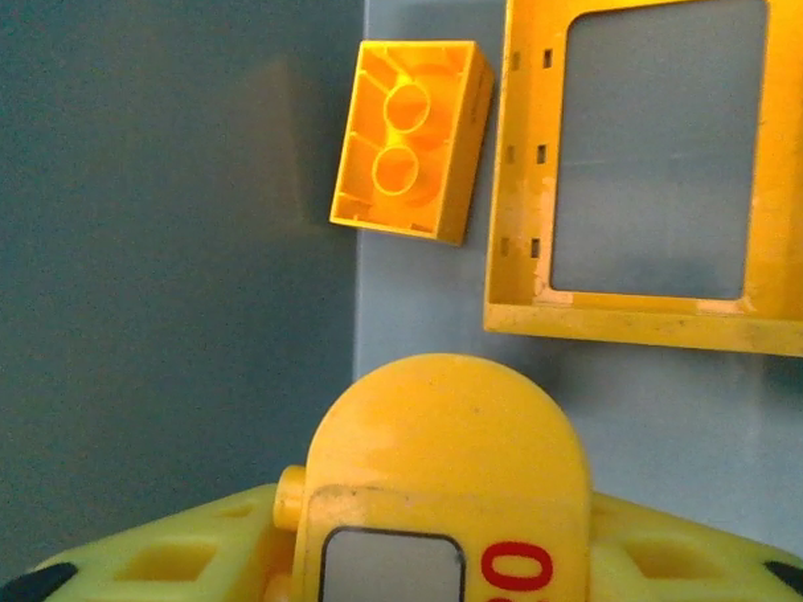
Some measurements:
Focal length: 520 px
Query: For a straight-on approach to the yellow brick near (412,140), what lateral and vertical repositioning does the gripper need first?
A) left: 0.0 cm, down: 5.3 cm
B) left: 0.0 cm, up: 5.3 cm
Result: B)
Query: Is the yellow brick near (412,140) still farther away than 18 cm along the line the tool tip is pointing?
A) Yes
B) No
Result: B)
